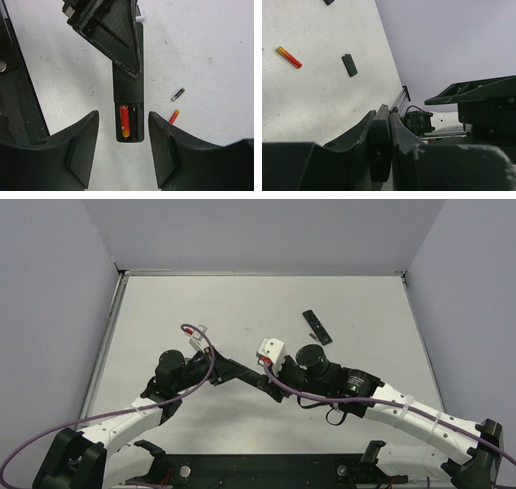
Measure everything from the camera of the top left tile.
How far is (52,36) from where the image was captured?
15.09 inches

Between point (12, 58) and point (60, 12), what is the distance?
163mm

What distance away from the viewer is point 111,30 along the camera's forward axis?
0.166 m

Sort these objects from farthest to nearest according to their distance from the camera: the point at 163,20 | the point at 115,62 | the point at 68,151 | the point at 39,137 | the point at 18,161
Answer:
the point at 163,20, the point at 39,137, the point at 115,62, the point at 68,151, the point at 18,161

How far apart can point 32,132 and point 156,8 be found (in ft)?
1.445

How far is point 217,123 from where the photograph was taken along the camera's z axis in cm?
38.1

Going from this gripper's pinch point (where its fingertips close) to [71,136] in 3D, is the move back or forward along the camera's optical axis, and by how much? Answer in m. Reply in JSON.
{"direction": "back", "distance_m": 0.066}

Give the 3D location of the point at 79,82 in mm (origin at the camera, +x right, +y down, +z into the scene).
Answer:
(-110, -30, 367)

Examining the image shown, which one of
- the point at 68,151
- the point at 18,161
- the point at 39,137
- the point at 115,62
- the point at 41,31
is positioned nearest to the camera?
the point at 18,161

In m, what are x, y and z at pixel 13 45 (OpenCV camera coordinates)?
(-0.267, -0.117, 0.366)

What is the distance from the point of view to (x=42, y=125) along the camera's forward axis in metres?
0.337

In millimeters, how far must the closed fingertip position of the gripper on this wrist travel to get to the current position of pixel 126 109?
39

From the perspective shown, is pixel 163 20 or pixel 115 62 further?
pixel 163 20

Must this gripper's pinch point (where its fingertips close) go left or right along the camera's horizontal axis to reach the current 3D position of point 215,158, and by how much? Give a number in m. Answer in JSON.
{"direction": "right", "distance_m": 0.029}

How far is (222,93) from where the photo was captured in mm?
400

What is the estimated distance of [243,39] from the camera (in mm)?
443

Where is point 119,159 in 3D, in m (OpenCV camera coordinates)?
(-0.014, 0.141, 0.339)

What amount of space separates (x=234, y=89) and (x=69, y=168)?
1.512 feet

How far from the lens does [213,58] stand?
420 mm

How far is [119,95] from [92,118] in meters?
0.076

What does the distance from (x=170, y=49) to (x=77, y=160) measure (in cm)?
39.1

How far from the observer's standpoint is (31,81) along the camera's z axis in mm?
355

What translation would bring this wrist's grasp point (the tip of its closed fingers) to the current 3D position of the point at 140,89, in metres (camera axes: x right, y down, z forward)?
(0.021, -0.025, 0.043)

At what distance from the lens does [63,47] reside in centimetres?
38.1

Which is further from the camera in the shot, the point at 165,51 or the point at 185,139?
the point at 165,51

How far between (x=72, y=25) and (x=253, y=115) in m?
0.467

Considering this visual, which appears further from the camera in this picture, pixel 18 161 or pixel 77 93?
pixel 77 93
